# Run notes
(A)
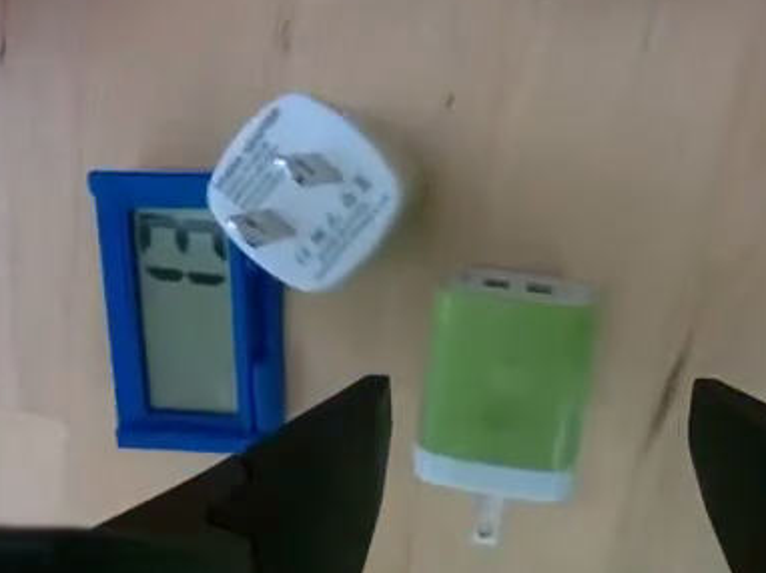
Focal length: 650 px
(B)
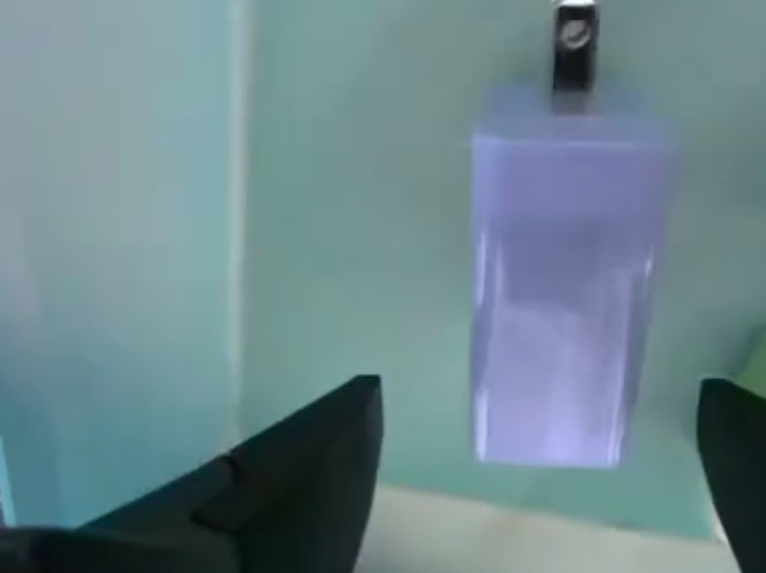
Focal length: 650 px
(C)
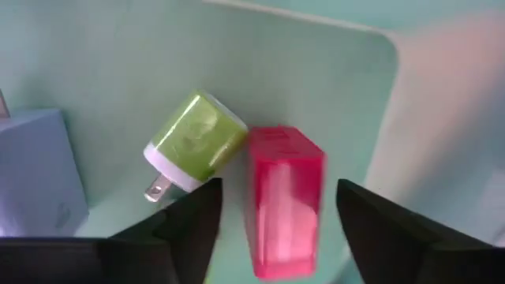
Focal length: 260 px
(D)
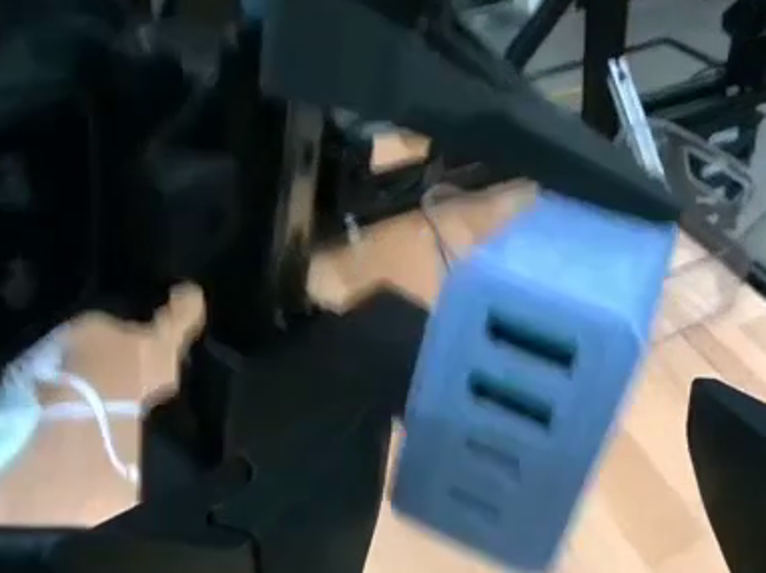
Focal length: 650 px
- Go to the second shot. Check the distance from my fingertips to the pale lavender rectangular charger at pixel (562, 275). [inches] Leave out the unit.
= 0.9
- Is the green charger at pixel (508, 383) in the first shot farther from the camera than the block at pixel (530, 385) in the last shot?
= yes
